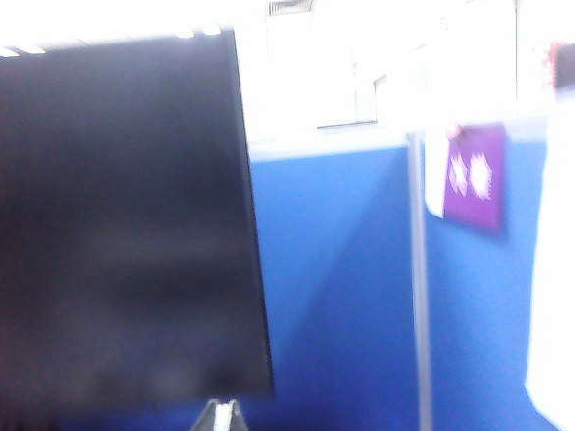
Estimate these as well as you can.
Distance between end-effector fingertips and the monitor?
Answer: Approximately 15.2 inches
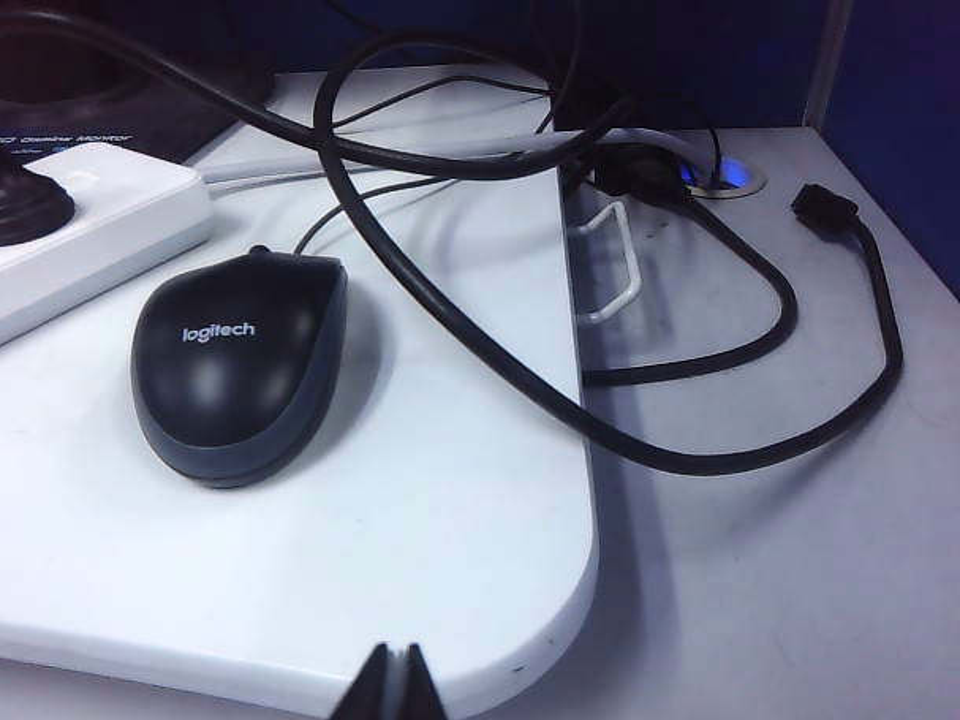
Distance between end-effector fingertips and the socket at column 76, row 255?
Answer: Approximately 9.7 inches
